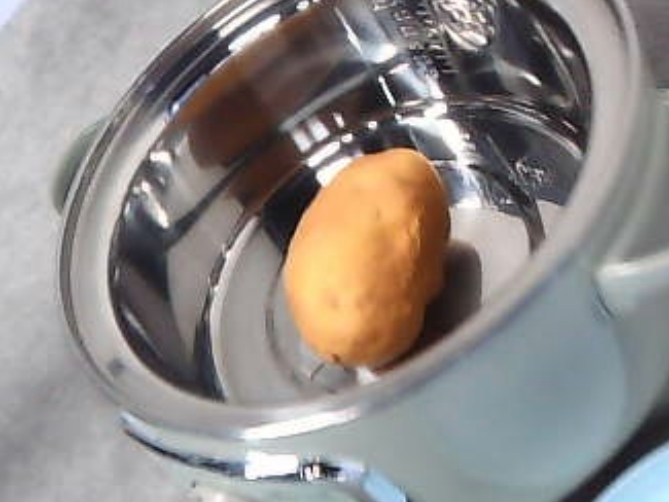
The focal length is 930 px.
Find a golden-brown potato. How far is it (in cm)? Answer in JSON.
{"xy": [369, 254], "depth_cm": 36.0}
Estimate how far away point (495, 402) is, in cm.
29.7
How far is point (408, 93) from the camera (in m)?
0.413
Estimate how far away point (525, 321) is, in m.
0.281
